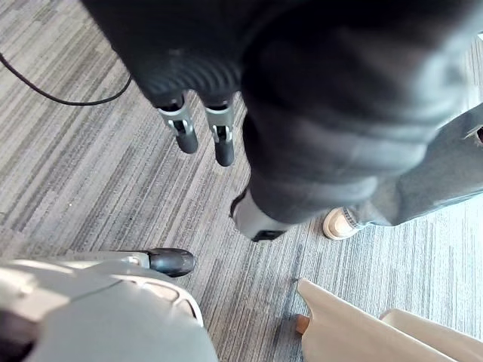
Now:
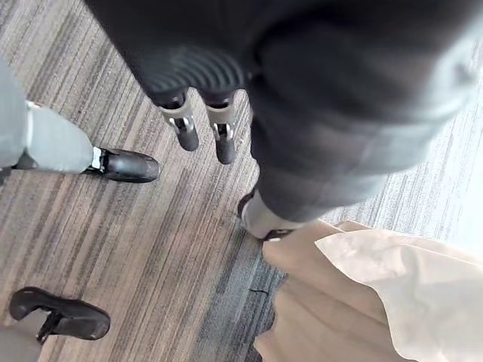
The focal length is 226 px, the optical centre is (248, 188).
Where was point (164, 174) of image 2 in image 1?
[198, 266]
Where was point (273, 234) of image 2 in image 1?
on the gripper
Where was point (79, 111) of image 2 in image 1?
[130, 218]
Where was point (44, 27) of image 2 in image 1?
[110, 158]
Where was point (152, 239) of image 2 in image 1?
hidden
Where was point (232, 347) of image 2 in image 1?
out of view
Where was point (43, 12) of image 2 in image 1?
[110, 147]
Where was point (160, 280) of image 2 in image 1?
out of view
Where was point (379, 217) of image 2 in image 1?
[433, 294]
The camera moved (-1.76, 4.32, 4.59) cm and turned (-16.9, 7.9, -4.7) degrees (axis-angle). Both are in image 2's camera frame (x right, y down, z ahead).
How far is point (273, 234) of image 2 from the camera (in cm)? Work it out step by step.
Match in image 1: it moves with the camera, so can't triangulate
Depth ≈ 11.1 cm
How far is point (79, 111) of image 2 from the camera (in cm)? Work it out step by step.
Match in image 1: (130, 218)
Lens distortion: small
Without the rotation = (130, 218) rotated by (16.9, -7.9, 4.7) degrees = (86, 138)
Disparity in y = 138 − 111 = 27 px
Pixels from centre = 138 − 188 = -50 px
Depth = (focal length × move down − pixels from centre × move ahead) / disparity = (226 × 4.32 − (-50) × 4.59) / 27 = (976.32 − (-229.5)) / 27 = 1205.82 / 27 = 44.7 cm
